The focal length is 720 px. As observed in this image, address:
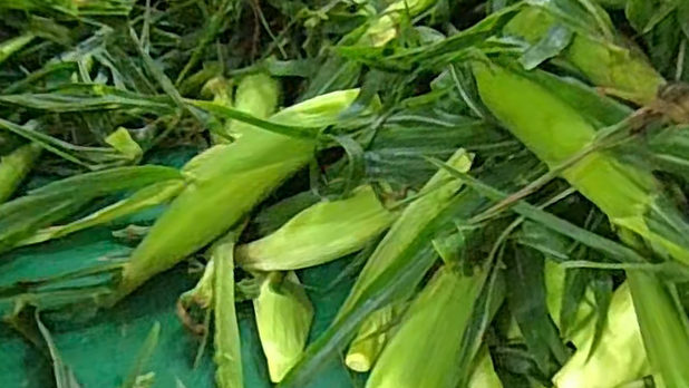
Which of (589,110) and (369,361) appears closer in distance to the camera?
(589,110)

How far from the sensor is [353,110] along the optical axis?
2.107 feet

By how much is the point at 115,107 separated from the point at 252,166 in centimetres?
21.4

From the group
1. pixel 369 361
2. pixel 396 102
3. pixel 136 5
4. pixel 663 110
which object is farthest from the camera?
pixel 136 5

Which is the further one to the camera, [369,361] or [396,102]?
[396,102]

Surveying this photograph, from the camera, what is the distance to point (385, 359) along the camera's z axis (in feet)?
1.70

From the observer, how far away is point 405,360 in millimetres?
506

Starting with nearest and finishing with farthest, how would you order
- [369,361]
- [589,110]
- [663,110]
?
[663,110], [589,110], [369,361]

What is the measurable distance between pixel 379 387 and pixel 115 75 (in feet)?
1.75

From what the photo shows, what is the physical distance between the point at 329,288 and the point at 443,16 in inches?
10.89

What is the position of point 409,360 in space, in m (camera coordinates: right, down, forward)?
(0.046, 0.118, 0.505)

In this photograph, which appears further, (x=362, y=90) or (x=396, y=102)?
(x=362, y=90)

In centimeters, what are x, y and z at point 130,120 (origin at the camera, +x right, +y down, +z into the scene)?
(-23.8, -8.1, 79.8)

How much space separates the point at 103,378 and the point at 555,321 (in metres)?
0.36

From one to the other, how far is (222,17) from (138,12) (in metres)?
0.19

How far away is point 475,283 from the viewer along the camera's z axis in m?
0.51

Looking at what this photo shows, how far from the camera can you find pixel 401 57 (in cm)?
60.0

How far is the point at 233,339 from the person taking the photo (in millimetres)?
590

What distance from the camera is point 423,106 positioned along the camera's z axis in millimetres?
587

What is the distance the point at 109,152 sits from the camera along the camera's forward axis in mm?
736

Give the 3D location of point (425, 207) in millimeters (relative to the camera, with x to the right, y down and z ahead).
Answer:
(64, 11, 568)

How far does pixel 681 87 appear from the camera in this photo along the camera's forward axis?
419mm

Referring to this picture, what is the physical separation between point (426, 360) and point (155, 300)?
10.64 inches
